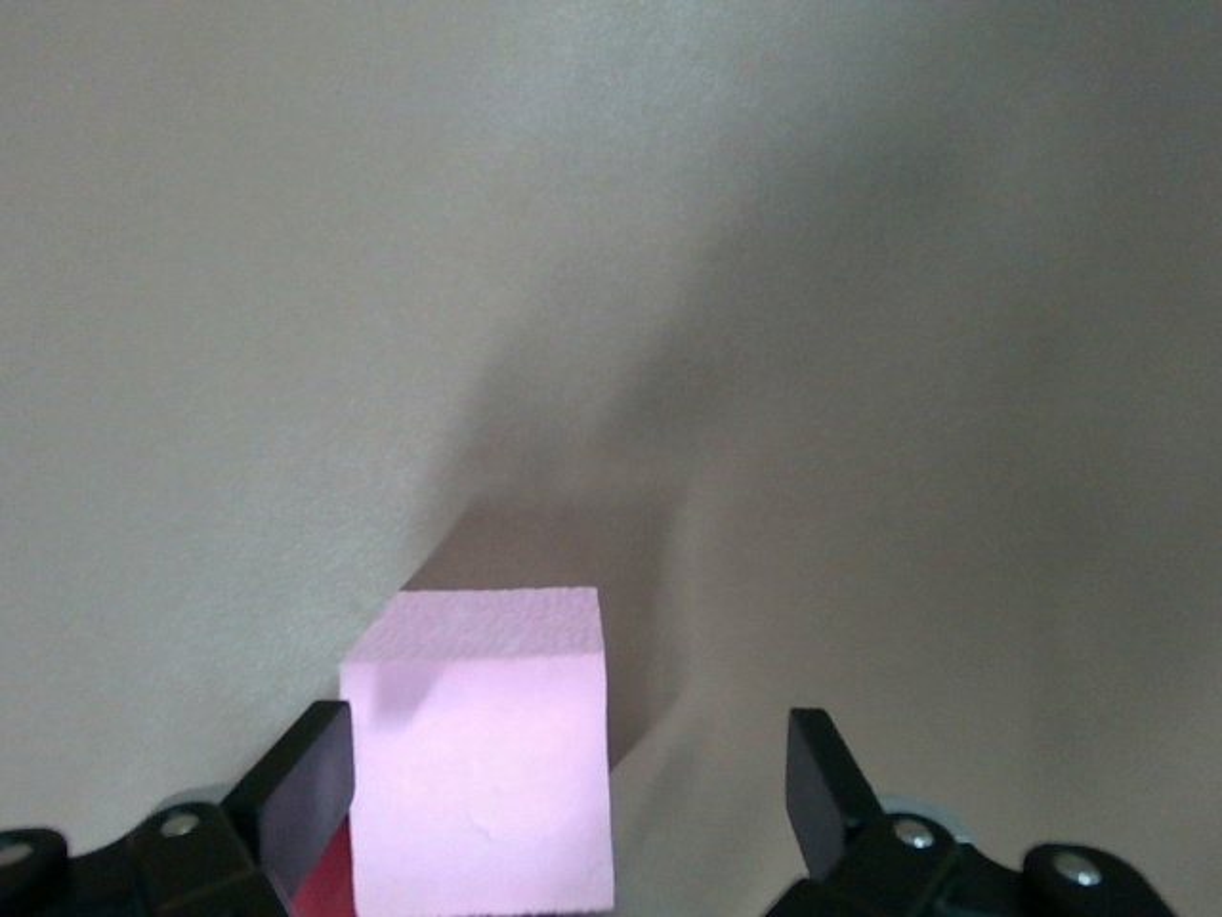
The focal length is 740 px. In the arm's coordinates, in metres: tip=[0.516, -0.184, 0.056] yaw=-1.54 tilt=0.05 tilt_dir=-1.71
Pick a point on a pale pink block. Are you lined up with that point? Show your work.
Pale pink block: pixel (472, 688)
Spot straight below the gripper: (571, 734)
Offset right in the picture: about -0.022 m
Offset up in the picture: about 0.012 m
Picture right, in the arm's axes = (cos(yaw), sin(yaw)) = (cos(-1.54), sin(-1.54)) = (0.031, -1.000)
Picture up, in the arm's axes = (-sin(yaw), cos(yaw)) = (1.000, 0.031)
Move = offset right * picture right + offset up * picture up = -0.022 * (0.031, -1.000) + 0.012 * (1.000, 0.031) = (0.011, 0.022) m
Target = tip + move = (0.516, -0.184) + (0.011, 0.022) = (0.527, -0.162) m
Length of the move = sqrt(0.011^2 + 0.022^2) = 0.025 m
Lined up (within 0.02 m)? 0.025 >= 0.02, so no
